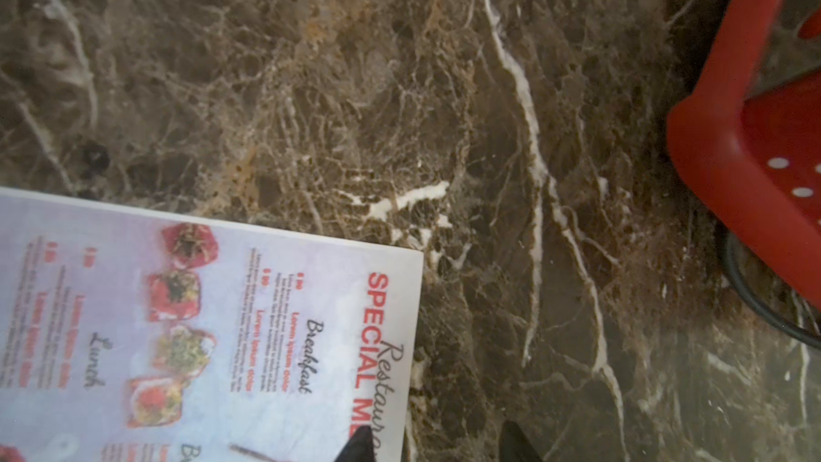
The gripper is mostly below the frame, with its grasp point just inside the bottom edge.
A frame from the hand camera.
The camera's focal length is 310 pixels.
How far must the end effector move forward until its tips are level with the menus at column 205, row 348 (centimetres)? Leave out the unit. 2.7
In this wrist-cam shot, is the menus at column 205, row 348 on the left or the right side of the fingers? left
